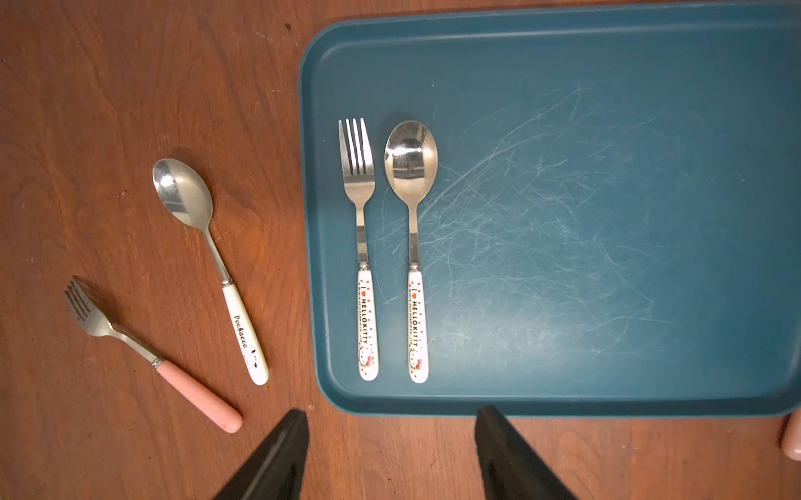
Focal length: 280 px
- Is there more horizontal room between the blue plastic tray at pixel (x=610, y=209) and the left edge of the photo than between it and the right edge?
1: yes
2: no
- 1
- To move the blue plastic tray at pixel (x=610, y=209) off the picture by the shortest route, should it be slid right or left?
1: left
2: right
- 2
